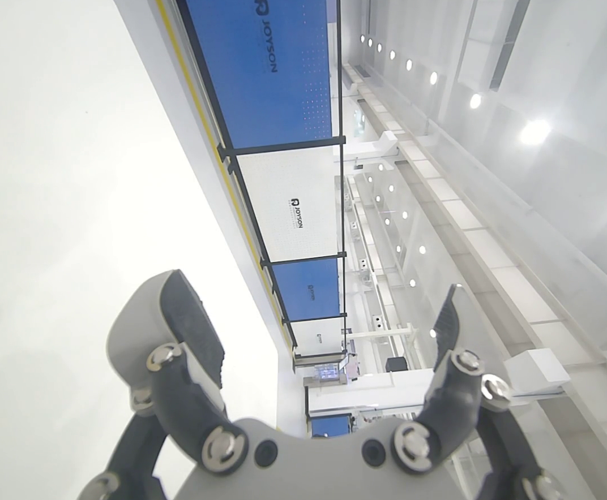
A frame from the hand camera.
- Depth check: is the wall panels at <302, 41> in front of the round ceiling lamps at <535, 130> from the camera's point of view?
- yes
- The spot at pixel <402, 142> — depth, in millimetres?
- approx. 5957 mm
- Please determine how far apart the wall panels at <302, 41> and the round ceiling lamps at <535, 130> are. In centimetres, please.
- approx. 323.6 cm
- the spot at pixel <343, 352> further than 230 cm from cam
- yes
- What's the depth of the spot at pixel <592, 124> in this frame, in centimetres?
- approx. 245.8 cm
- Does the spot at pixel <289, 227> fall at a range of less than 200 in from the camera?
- yes
